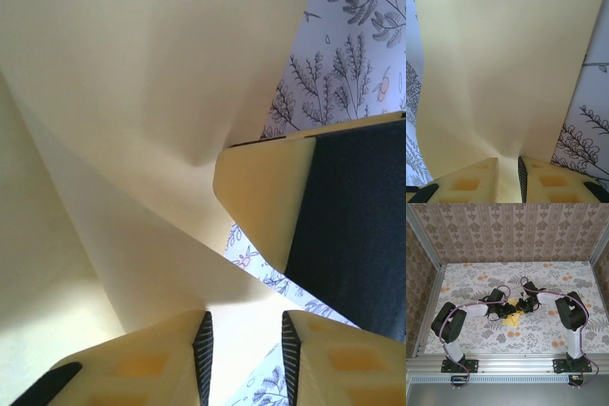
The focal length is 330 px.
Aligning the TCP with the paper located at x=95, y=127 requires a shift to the left.
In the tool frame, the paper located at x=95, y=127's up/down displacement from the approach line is 0.053 m up.
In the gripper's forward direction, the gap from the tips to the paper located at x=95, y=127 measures 0.015 m.
